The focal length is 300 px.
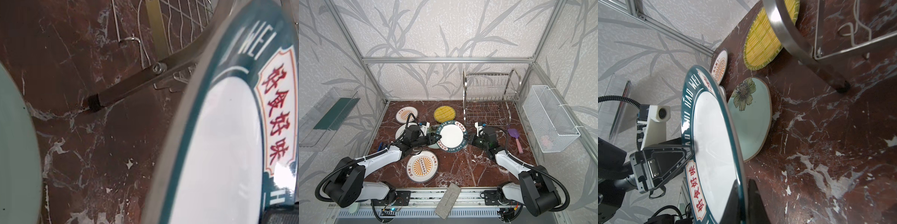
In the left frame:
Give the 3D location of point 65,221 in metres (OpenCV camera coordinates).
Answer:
(-0.070, 0.085, 0.236)

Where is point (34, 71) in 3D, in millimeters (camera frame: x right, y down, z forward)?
(-98, -33, 251)

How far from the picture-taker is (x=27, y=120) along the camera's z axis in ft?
0.652

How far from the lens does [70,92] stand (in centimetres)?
28.3

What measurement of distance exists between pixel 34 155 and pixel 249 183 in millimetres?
139

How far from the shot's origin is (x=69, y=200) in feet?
0.802

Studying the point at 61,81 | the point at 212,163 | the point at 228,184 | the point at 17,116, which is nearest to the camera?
the point at 212,163

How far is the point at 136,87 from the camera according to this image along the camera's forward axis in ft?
0.906

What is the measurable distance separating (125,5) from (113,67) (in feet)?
0.334

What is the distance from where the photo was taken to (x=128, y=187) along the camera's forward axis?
12.78 inches

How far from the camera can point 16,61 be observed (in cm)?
23.6

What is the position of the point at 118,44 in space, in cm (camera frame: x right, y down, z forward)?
(-4.0, -7.4, 38.0)

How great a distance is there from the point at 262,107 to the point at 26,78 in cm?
17.2

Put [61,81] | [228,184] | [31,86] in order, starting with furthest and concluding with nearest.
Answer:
1. [61,81]
2. [31,86]
3. [228,184]

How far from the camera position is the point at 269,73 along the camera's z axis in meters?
0.175

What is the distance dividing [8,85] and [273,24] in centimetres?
15.3

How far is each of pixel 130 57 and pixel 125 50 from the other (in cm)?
1.2

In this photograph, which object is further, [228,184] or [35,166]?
[35,166]

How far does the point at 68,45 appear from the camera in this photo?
0.297 meters

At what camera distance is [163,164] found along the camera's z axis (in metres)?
0.071

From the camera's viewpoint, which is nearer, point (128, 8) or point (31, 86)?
point (31, 86)

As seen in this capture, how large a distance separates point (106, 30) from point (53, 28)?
8.8cm

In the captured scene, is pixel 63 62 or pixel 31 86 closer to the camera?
pixel 31 86
